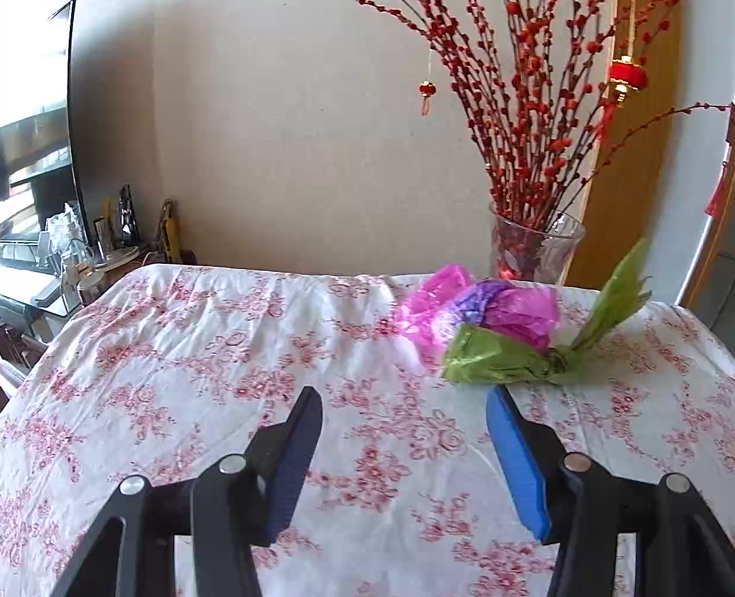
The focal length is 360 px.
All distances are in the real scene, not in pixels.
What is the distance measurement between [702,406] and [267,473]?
1.083 feet

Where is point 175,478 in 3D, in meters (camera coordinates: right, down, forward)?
(-0.110, 0.099, 0.163)

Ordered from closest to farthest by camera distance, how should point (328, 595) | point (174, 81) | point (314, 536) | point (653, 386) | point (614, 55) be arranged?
point (328, 595), point (314, 536), point (653, 386), point (614, 55), point (174, 81)

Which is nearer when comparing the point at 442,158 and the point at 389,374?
the point at 389,374

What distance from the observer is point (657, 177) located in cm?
53.8

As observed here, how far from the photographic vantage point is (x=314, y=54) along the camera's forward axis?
23.59 inches

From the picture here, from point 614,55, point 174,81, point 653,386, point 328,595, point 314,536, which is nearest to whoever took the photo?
point 328,595

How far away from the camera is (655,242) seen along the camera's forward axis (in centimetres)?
62.6

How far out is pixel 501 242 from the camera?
433 mm

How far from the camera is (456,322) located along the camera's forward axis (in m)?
0.219

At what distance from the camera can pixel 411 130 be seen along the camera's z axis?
65.1 cm

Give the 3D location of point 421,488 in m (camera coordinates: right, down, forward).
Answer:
(0.027, 0.100, 0.170)

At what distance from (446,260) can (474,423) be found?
0.617 metres

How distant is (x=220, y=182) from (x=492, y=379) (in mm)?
792

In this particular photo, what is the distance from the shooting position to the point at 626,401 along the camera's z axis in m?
0.211

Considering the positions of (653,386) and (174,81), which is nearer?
(653,386)

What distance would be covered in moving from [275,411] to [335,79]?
2.124 ft

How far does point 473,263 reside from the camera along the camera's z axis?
2.551 ft

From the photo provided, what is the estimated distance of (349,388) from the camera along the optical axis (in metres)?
0.230

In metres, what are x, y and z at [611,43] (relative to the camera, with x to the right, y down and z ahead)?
(0.442, -0.494, 0.435)

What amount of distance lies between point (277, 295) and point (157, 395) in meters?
0.132

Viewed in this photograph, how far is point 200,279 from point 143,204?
74.9 cm

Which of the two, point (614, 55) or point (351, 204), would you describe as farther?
point (351, 204)
